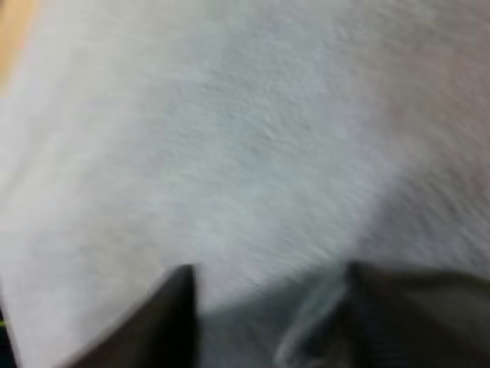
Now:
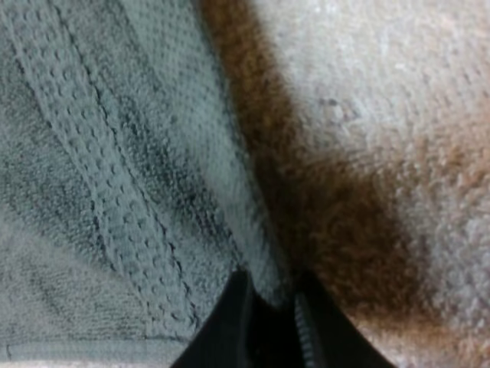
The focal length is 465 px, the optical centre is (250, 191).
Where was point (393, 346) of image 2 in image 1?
out of view
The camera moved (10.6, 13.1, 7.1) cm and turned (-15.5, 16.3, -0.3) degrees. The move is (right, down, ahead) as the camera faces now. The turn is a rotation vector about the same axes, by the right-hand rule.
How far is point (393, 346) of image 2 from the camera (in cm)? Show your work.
Same point in image 1: out of view, so can't triangulate
Depth ≈ 11.4 cm
